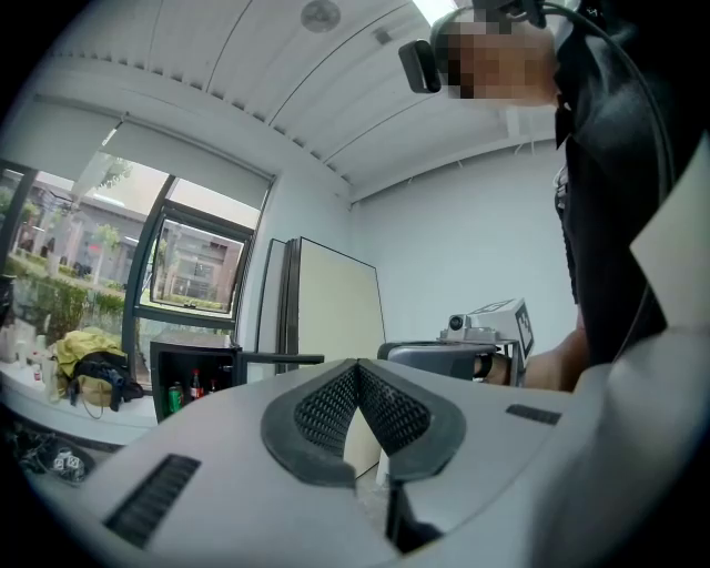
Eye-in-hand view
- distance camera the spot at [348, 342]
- 106.3 centimetres.
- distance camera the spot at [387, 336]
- 135.3 centimetres.
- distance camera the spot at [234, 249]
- 122.2 centimetres.
